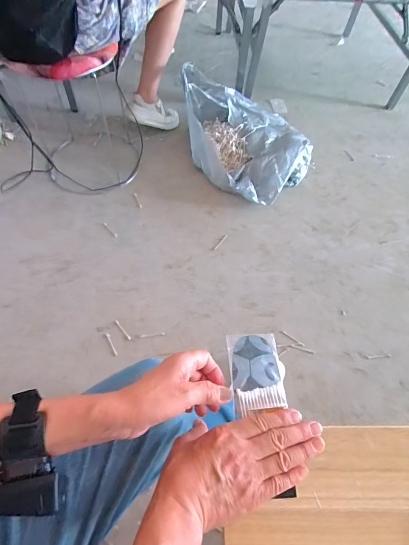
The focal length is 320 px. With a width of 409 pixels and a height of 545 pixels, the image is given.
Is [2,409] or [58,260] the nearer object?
[2,409]

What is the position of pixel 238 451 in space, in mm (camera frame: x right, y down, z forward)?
(35, 183, 325)

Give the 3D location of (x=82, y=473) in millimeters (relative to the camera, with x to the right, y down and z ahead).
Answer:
(-130, 216, 341)

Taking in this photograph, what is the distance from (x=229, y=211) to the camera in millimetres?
1180

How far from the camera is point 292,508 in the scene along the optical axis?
0.328 meters

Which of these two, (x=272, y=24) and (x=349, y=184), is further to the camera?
(x=272, y=24)

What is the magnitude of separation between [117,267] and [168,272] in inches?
6.91

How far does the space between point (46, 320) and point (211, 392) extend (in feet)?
2.436

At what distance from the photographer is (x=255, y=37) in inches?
50.17

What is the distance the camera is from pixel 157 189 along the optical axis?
3.972 feet

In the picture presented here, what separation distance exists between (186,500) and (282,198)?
109.9 centimetres

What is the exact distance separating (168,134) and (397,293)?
3.578ft

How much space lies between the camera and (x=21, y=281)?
100.3 centimetres

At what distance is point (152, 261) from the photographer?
1073mm

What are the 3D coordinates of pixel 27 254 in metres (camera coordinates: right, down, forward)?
(-0.588, -0.058, 1.054)

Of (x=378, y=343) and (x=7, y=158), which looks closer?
(x=378, y=343)

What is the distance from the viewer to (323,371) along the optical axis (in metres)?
0.902

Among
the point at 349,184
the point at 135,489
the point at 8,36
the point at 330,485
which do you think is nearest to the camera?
the point at 330,485

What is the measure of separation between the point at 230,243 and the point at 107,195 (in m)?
0.499

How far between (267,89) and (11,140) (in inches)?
45.86

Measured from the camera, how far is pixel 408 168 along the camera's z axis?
4.394 ft

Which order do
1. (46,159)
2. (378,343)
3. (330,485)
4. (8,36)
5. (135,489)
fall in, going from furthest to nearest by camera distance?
(46,159) > (378,343) > (8,36) > (135,489) > (330,485)

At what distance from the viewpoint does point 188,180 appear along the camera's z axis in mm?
1245
